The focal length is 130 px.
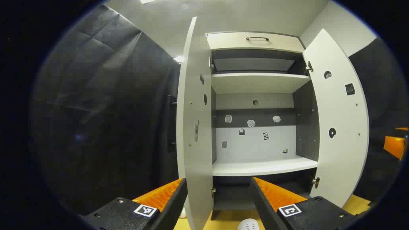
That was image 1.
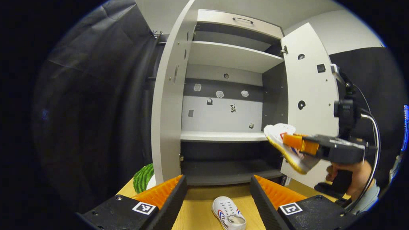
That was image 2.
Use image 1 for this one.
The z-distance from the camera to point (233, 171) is 432mm.
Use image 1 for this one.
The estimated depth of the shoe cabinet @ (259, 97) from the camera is 674mm.
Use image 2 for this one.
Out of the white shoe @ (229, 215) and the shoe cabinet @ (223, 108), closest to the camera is the white shoe.
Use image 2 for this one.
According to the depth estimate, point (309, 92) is 336mm from the camera.
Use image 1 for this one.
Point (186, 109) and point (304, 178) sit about 645mm from each other.
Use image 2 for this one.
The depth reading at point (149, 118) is 947mm.
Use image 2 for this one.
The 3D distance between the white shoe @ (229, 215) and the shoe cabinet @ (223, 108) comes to 585mm.
